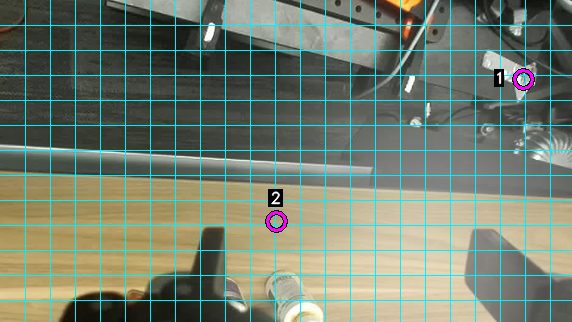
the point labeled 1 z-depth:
27.3 inches
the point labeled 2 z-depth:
19.5 inches
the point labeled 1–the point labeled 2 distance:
17.7 inches
